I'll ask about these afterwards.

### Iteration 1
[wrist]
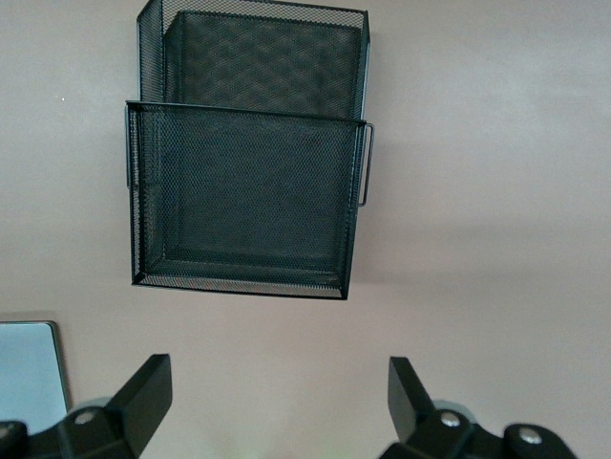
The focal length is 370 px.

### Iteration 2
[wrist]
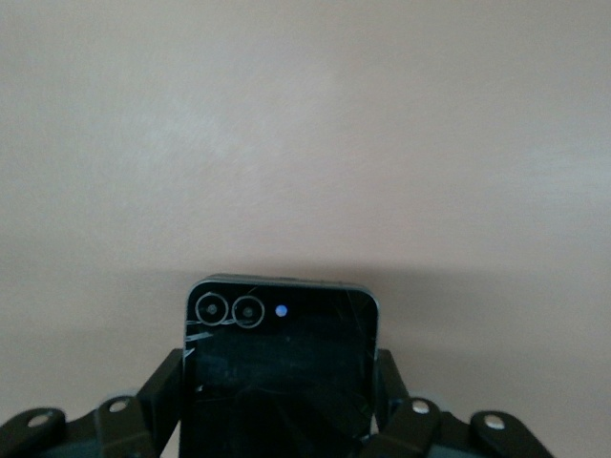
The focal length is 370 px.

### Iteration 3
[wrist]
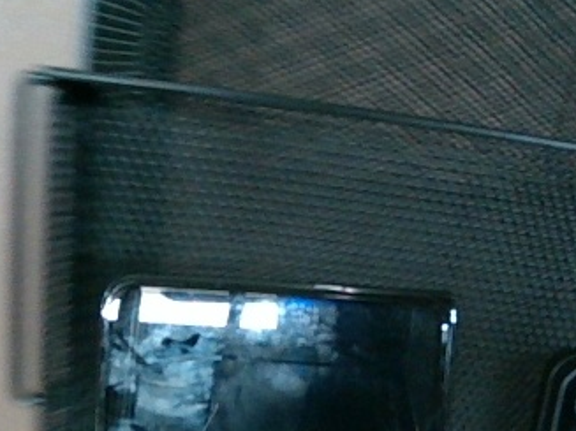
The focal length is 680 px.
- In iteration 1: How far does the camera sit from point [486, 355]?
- 593 mm, roughly.
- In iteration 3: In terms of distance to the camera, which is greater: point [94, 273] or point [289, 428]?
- I think point [94, 273].
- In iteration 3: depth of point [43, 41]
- The depth is 293 mm.
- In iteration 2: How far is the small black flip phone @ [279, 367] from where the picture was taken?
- 142 mm from the camera.
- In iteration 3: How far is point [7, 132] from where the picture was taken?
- Approximately 299 mm.
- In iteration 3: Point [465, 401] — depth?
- Somewhere near 323 mm.
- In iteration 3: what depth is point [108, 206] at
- It's about 190 mm away.
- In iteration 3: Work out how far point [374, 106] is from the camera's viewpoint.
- Close to 302 mm.
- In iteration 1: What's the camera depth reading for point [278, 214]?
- Roughly 538 mm from the viewpoint.
